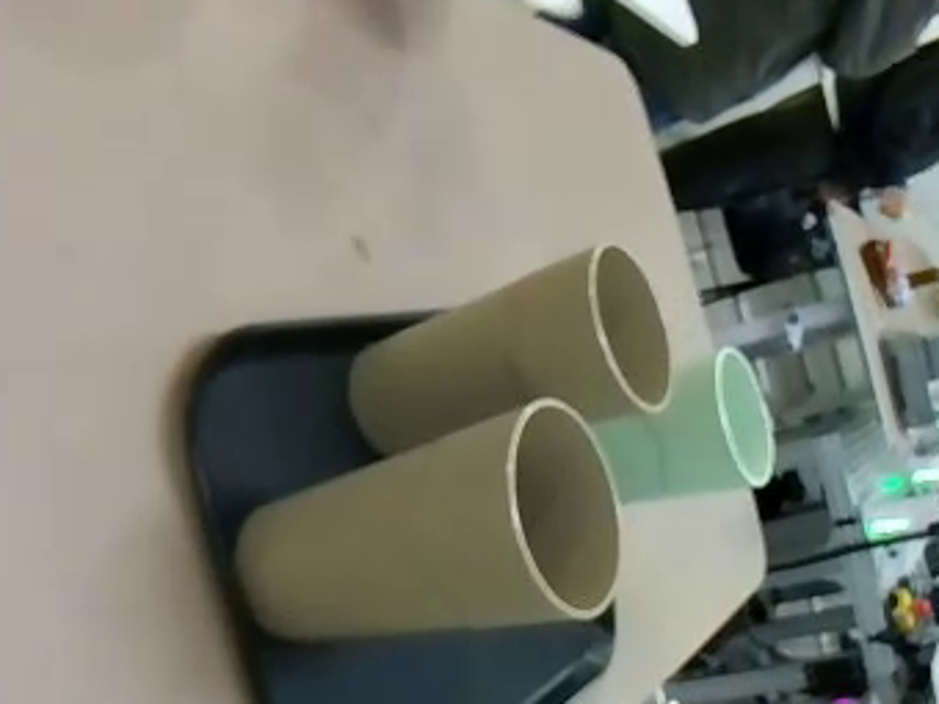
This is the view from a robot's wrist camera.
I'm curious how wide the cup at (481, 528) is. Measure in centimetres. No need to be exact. Somewhere near 7 cm.
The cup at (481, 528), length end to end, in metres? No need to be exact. Around 0.15 m, longest side.
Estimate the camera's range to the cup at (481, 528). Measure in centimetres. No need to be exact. I'd estimate 34 cm.
